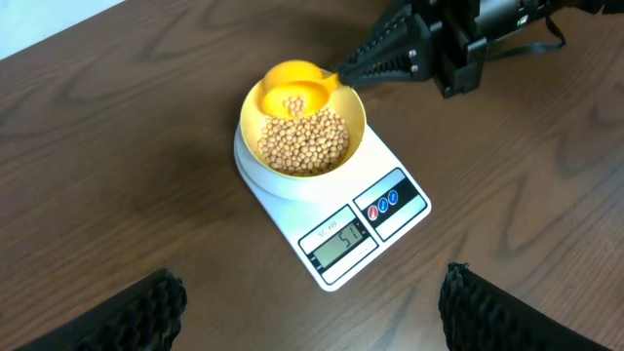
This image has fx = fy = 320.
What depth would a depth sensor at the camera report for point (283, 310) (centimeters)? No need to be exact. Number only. 32
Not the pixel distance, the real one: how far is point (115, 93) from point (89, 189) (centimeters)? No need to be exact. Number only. 13
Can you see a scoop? yes
